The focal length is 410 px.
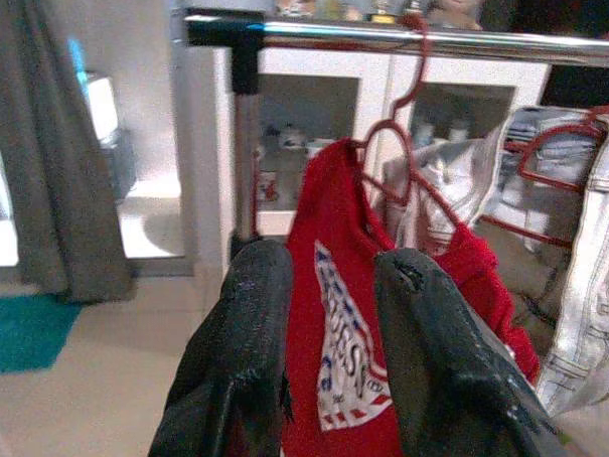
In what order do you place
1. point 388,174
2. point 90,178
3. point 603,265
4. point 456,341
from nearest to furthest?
point 456,341 < point 603,265 < point 388,174 < point 90,178

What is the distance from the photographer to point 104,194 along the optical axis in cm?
114.7

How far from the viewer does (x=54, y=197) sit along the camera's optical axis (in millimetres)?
1108

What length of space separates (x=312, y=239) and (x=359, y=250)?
3.24 inches

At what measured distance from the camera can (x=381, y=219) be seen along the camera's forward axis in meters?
0.487

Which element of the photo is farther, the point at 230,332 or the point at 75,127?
the point at 75,127

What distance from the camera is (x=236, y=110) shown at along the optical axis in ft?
1.055

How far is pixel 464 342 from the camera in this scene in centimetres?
6.4

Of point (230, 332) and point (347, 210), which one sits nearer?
point (230, 332)

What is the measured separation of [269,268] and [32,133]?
117.0 centimetres

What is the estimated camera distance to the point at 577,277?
35.8 centimetres

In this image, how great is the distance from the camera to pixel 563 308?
1.148 ft

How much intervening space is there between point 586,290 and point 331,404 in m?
0.276

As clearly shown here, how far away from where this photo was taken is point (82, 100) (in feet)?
3.355

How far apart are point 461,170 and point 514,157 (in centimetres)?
6.2

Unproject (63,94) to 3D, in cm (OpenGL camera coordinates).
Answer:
(-59.2, 33.1, -99.7)

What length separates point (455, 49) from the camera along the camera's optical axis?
0.315 meters

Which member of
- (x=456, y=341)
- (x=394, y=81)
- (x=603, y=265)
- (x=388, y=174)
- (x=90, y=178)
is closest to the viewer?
(x=456, y=341)

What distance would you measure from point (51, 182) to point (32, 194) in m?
0.057

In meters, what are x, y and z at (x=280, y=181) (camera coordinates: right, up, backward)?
(-0.058, 0.114, -1.002)

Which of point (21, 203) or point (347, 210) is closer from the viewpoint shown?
point (347, 210)

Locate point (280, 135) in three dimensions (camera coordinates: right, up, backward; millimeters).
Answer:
(-58, 230, -1013)

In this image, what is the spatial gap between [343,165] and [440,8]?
91.5 cm
